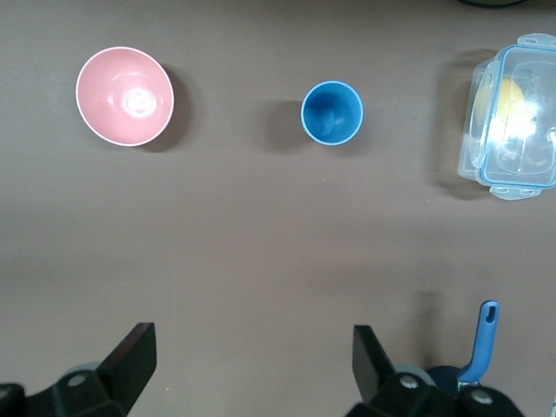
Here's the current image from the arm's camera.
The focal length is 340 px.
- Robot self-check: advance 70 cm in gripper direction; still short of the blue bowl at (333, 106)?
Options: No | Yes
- No
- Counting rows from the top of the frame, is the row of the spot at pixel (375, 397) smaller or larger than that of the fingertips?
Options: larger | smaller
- larger
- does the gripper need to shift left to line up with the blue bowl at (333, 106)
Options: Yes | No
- No
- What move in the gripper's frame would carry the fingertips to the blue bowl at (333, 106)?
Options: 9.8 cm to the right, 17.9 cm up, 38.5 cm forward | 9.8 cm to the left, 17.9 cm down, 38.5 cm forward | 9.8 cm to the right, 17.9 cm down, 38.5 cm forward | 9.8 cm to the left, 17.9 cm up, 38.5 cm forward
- 9.8 cm to the right, 17.9 cm up, 38.5 cm forward
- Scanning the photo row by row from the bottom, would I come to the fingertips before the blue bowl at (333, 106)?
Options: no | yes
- yes
